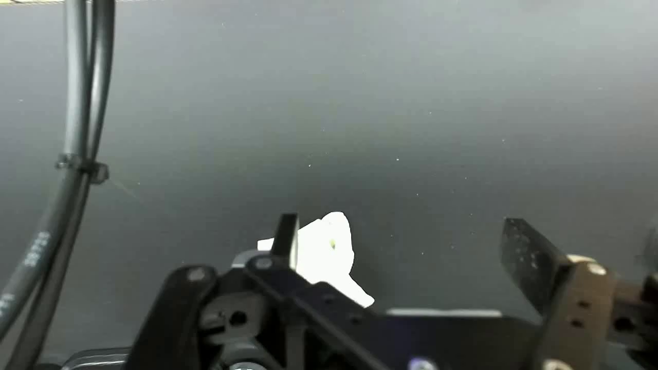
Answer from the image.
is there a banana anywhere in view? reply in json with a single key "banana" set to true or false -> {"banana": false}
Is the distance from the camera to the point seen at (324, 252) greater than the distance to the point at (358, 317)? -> Yes.
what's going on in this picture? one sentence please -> a dark robot gripper is over a plain dark grey surface, with a bright white object by its left finger and some cables running down the left side.
